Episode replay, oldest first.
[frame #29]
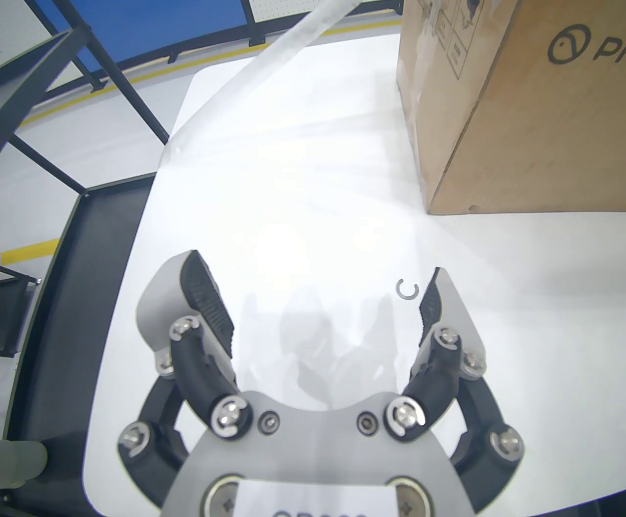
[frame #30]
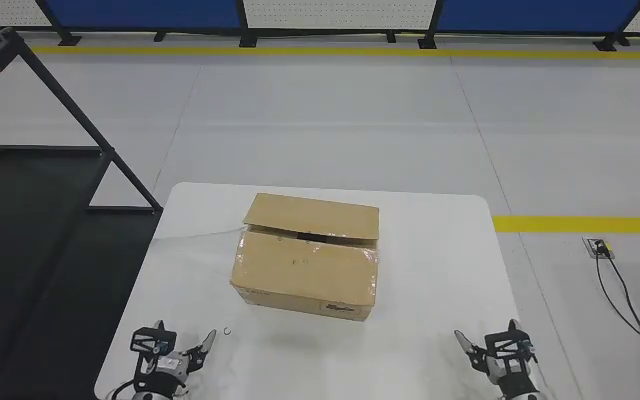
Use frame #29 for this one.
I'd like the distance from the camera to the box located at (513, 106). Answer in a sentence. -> The depth is 0.122 meters.
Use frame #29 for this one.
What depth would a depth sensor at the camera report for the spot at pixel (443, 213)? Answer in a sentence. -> The spot at pixel (443, 213) sits about 0.215 meters away.
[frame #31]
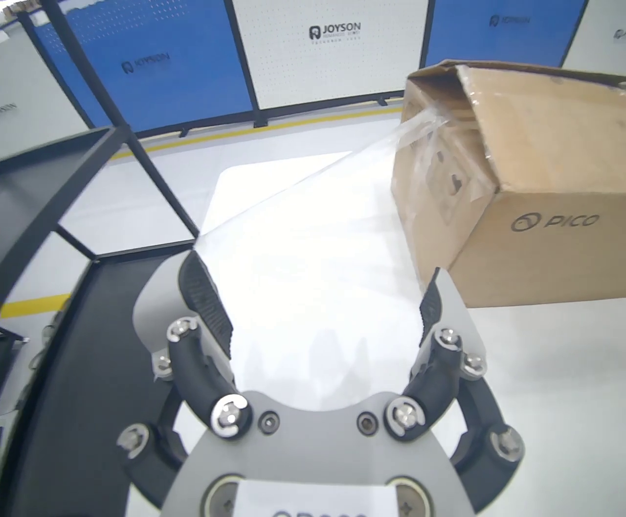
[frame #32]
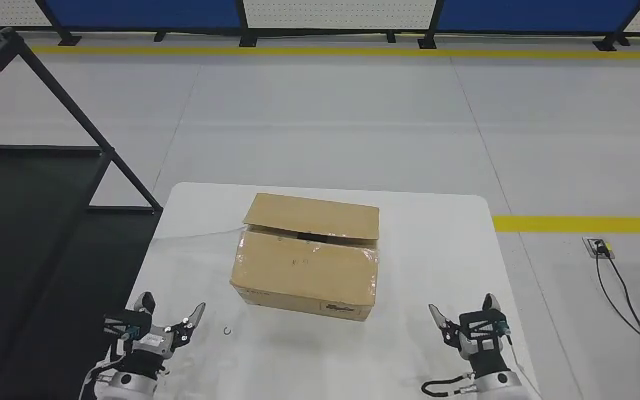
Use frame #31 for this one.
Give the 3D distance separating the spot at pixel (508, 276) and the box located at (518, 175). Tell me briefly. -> Around 0.110 meters, point to point.
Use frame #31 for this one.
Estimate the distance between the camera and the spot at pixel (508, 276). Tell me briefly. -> Somewhere near 0.208 meters.
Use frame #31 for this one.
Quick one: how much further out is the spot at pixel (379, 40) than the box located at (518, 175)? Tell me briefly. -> 1.636 meters farther.
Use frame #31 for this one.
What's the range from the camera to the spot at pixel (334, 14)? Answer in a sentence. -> It's 1.620 meters away.
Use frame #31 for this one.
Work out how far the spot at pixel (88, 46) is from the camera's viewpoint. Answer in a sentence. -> I'd estimate 1.528 meters.
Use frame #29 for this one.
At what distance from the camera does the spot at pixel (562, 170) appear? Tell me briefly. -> About 0.158 meters from the camera.
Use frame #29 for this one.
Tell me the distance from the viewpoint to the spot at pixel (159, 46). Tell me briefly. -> Close to 1.735 meters.
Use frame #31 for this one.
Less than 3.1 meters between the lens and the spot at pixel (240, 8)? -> yes
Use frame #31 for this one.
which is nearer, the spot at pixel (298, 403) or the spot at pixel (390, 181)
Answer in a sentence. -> The spot at pixel (298, 403) is closer.
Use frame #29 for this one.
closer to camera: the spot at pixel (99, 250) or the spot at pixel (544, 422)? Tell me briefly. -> The spot at pixel (544, 422), it seems.
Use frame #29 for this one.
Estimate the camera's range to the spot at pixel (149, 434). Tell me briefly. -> 0.064 meters from the camera.
